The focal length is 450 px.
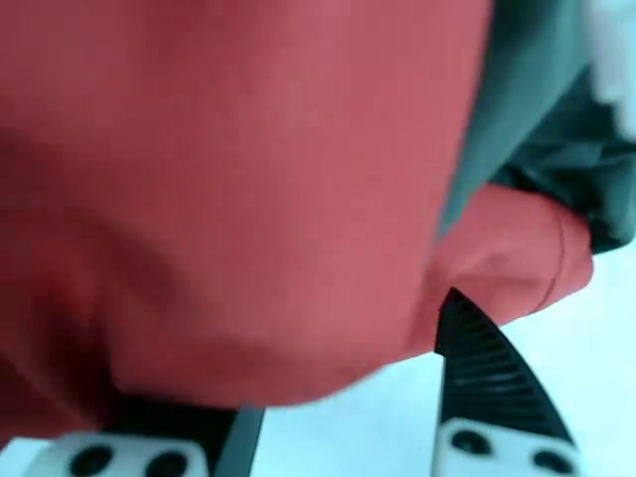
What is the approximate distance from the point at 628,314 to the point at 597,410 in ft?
0.15

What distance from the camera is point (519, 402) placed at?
0.08 meters

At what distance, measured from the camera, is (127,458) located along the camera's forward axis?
0.226ft

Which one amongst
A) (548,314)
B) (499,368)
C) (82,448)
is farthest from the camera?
(548,314)

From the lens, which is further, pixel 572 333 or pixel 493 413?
pixel 572 333

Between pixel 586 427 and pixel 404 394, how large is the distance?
8.0cm

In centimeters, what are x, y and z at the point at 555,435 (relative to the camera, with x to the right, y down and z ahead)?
(4.0, 3.3, 7.5)

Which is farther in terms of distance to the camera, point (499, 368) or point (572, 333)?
point (572, 333)

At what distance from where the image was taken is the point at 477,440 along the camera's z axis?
0.247 ft

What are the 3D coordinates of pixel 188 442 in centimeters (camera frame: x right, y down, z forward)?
(-2.0, 3.3, 7.1)

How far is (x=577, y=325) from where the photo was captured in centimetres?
16.7

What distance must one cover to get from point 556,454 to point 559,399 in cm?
12.8

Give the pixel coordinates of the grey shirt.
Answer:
[537, 119]

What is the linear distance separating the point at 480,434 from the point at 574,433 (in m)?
0.15

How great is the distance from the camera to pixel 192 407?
0.08 m

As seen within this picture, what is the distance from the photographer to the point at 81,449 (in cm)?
7.0

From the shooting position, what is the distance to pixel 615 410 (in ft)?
0.60

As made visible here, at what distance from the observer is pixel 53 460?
0.222ft
